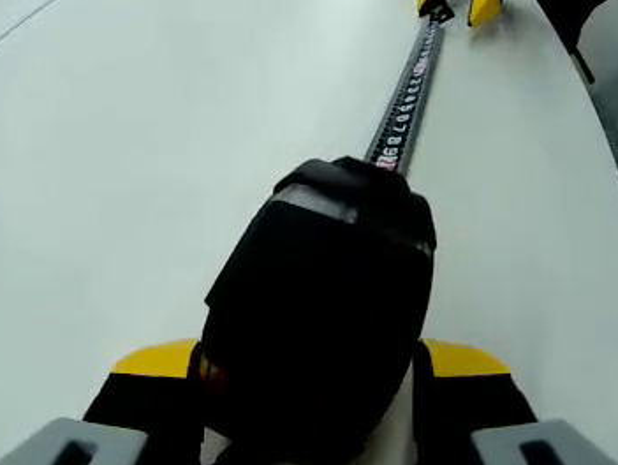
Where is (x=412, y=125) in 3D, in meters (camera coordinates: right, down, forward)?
(0.061, -0.062, 0.206)

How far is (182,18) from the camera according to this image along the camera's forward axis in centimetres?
25.8

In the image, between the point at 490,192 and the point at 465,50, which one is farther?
the point at 465,50

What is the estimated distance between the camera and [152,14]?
0.259 meters

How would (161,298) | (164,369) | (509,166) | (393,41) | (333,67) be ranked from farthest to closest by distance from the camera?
(393,41) → (333,67) → (509,166) → (161,298) → (164,369)

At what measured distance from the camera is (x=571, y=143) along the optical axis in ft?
0.740

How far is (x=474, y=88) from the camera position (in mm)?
243

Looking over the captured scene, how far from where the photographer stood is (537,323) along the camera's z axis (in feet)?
0.500

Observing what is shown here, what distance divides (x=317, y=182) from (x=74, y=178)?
0.154 m

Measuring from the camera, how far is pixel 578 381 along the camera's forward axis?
13.6 cm

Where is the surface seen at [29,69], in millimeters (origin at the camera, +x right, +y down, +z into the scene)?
(-226, -117, 212)

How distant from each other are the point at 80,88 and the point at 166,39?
7.7 centimetres

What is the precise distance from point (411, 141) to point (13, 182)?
0.235 metres

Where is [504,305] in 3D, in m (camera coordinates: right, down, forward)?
(0.091, 0.037, 0.157)

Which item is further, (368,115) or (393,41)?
(393,41)

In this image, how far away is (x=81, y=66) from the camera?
0.217 metres

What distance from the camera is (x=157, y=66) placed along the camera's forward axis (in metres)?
0.222

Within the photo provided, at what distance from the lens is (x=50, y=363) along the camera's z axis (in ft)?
0.400

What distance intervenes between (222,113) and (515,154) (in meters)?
0.185

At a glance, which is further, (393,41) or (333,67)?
(393,41)

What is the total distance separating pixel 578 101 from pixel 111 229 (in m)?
0.373

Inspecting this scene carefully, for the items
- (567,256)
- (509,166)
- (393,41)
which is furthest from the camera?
(393,41)

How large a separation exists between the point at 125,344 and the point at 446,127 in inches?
8.31
